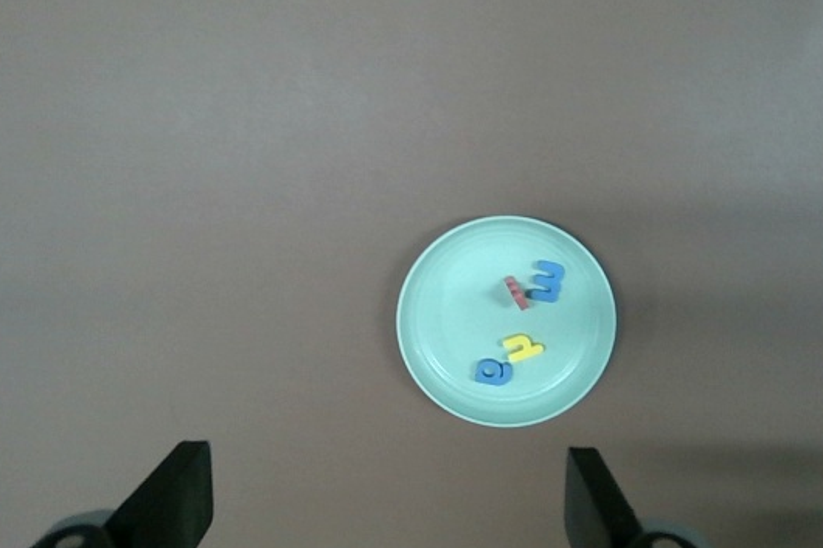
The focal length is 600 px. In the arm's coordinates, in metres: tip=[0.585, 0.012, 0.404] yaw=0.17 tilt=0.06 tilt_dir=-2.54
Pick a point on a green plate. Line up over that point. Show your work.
Green plate: pixel (457, 312)
Where the gripper would land: (443, 265)
Gap right in the image ≈ 0.012 m
Gap up in the image ≈ -0.047 m
Image right, in the arm's axes = (cos(yaw), sin(yaw)) = (cos(0.17), sin(0.17)) = (0.986, 0.169)
Image up, in the arm's axes = (-sin(yaw), cos(yaw)) = (-0.169, 0.986)
Move = gap right · image right + gap up · image up = 0.012 · (0.986, 0.169) + (-0.047) · (-0.169, 0.986) = (0.020, -0.044) m
New position = tip + move = (0.585, 0.012) + (0.020, -0.044) = (0.605, -0.032) m
Length of the move = √(0.020² + (-0.044)²) = 0.048 m
Lined up before the move (within 0.02 m)? 0.048 ≥ 0.02, so no
